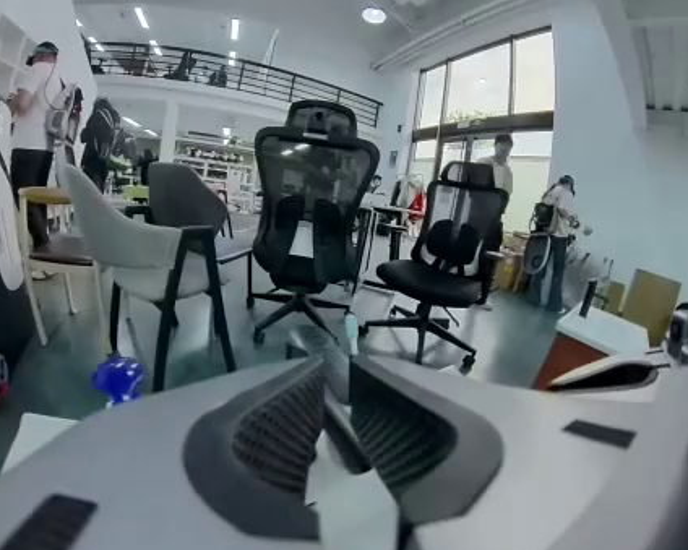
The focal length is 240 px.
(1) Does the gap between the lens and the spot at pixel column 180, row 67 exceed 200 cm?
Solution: yes
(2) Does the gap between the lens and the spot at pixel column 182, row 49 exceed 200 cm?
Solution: yes
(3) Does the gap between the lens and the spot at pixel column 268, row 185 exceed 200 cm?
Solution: no
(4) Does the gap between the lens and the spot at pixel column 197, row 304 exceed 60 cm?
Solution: yes
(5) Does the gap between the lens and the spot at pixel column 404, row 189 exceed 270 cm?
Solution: yes
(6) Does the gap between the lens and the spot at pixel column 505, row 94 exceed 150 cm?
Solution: yes
